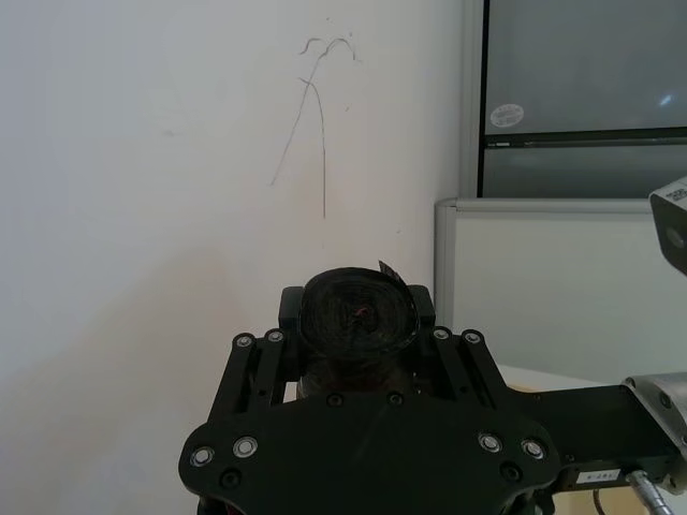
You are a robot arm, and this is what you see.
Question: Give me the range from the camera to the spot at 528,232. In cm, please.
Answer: 68.9 cm

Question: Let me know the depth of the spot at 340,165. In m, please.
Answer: 0.370 m

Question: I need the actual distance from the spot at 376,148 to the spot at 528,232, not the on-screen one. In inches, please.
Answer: 14.4 in

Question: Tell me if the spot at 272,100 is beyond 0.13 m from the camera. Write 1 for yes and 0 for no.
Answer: 1

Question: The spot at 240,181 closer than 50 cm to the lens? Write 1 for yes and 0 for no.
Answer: 1

